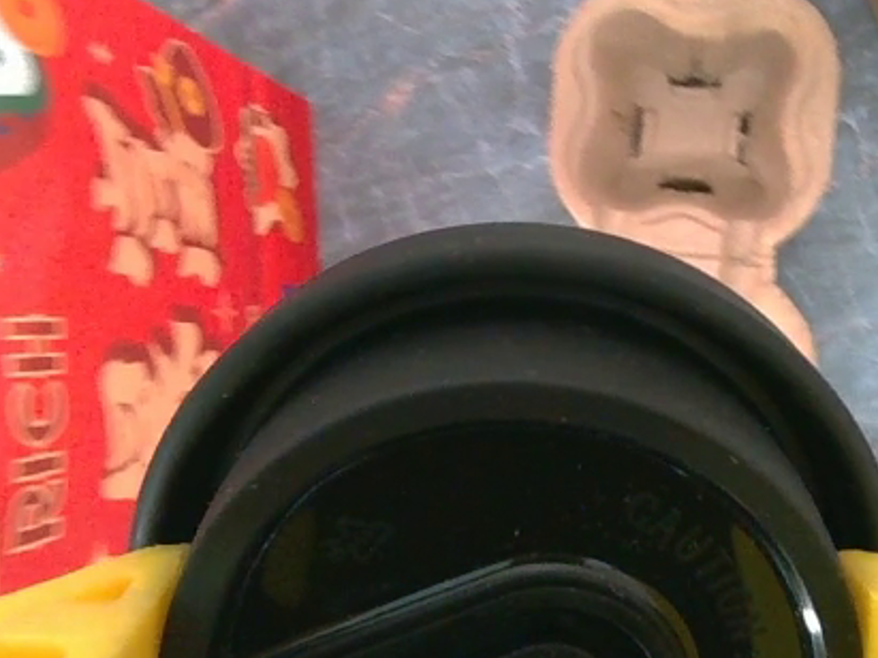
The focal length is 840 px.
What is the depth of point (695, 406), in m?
0.078
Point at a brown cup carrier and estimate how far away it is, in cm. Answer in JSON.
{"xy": [695, 97], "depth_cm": 35.4}
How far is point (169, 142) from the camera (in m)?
0.290
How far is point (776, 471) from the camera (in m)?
0.078
